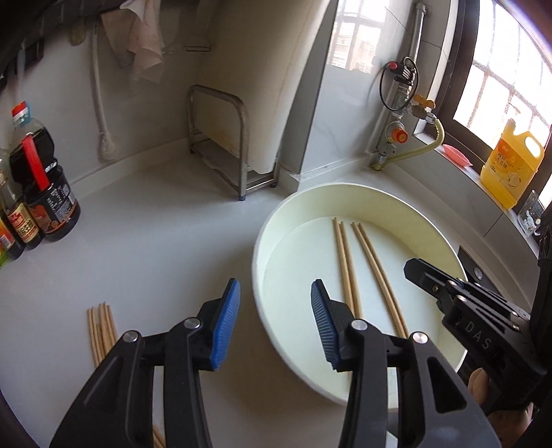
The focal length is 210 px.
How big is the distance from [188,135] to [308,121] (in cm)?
28.3

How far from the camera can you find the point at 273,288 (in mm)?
229

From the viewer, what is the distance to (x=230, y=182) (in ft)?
1.161

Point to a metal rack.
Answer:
(221, 145)

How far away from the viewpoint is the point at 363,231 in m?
0.303

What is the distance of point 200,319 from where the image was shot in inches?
3.12

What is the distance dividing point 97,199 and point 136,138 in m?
0.148

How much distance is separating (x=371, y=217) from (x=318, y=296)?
260 millimetres

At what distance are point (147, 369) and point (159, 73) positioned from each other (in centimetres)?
38.9

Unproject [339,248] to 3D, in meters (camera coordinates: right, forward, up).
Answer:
(0.087, 0.274, -0.024)

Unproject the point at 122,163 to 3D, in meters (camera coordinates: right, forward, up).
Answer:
(-0.322, 0.345, 0.142)

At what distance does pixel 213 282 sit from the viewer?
0.822ft

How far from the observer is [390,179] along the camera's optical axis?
49.6 centimetres

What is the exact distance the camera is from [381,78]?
298 mm

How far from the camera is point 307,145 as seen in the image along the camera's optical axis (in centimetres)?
31.8

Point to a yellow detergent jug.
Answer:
(514,162)

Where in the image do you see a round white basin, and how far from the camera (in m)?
(273, 221), 0.225 m

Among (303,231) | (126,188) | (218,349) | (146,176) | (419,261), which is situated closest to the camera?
(218,349)

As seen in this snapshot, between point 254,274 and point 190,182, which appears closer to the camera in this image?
point 254,274

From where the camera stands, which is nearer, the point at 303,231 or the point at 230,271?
the point at 230,271
